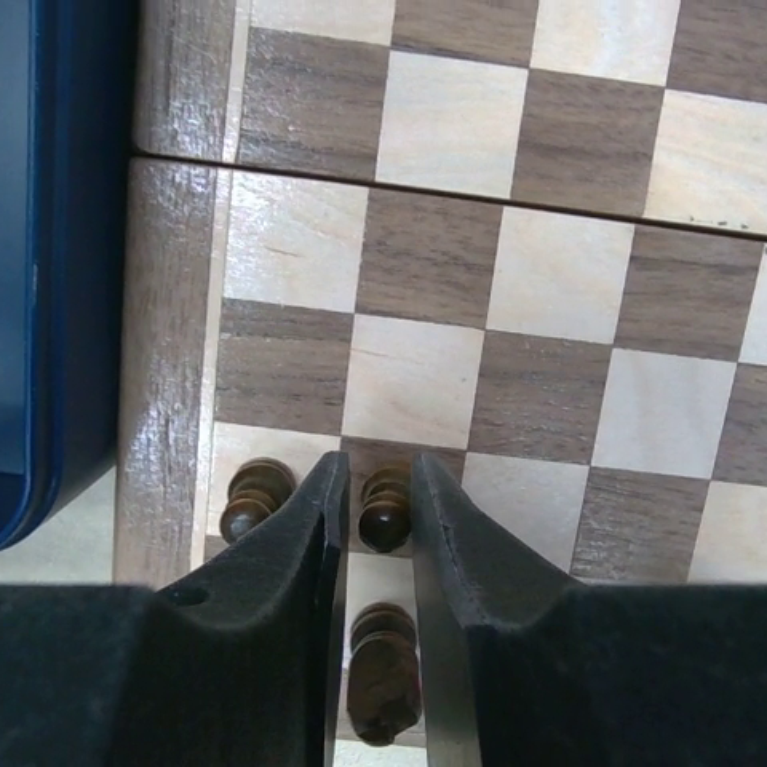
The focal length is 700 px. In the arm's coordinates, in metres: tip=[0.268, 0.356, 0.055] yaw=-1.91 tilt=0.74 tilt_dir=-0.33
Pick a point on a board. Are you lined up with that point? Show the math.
Board: pixel (718, 321)
Where the gripper would land if lowered straight down: (380, 446)
Error right in the image ≈ 0.080 m
Error up in the image ≈ 0.029 m
Image right, in the arm's axes = (cos(yaw), sin(yaw)) = (cos(-1.91), sin(-1.91)) = (-0.333, -0.943)
Image up, in the arm's axes = (-sin(yaw), cos(yaw)) = (0.943, -0.333)
Move = error right · image right + error up · image up = 0.080 · (-0.333, -0.943) + 0.029 · (0.943, -0.333) = (0.001, -0.085) m
New position = tip + move = (0.268, 0.356) + (0.001, -0.085) = (0.269, 0.271) m
Length of the move = √(0.001² + (-0.085)²) = 0.085 m
Lined up (within 0.02 m)? 0.085 ≥ 0.02, so no
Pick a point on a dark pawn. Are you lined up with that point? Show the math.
Dark pawn: pixel (385, 510)
Where the gripper would land if lowered straight down: (380, 446)
Error right in the image ≈ 0.001 m
Error up in the image ≈ -0.010 m
Image right, in the arm's axes = (cos(yaw), sin(yaw)) = (cos(-1.91), sin(-1.91)) = (-0.333, -0.943)
Image up, in the arm's axes = (-sin(yaw), cos(yaw)) = (0.943, -0.333)
Move = error right · image right + error up · image up = 0.001 · (-0.333, -0.943) + (-0.010) · (0.943, -0.333) = (-0.010, 0.002) m
New position = tip + move = (0.268, 0.356) + (-0.010, 0.002) = (0.258, 0.358) m
Length of the move = √((-0.010)² + 0.002²) = 0.010 m
Lined up (within 0.02 m)? 0.010 < 0.02, so yes
